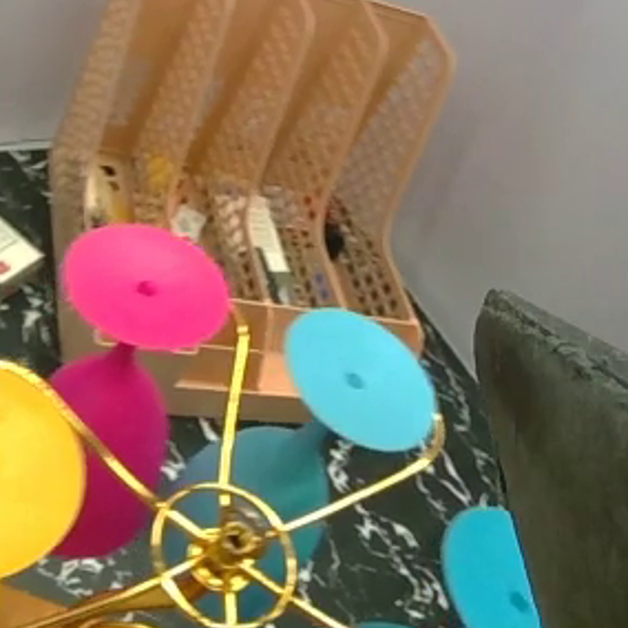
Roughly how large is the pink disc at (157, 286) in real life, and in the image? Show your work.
Real span ~ 7.3 cm
Endpoints: (65, 286), (226, 286)
Span in pixels = 226 - 65 = 161 px
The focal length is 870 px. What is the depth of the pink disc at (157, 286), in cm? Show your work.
Distance = focal length * real span / span in pixels = 870 * 7.3 / 161 = 39.4 cm
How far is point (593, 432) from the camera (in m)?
0.101
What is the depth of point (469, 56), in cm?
96.8
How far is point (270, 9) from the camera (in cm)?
83.8
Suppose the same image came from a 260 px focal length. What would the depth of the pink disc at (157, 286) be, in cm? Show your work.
Distance = focal length * real span / span in pixels = 260 * 7.3 / 161 = 11.8 cm
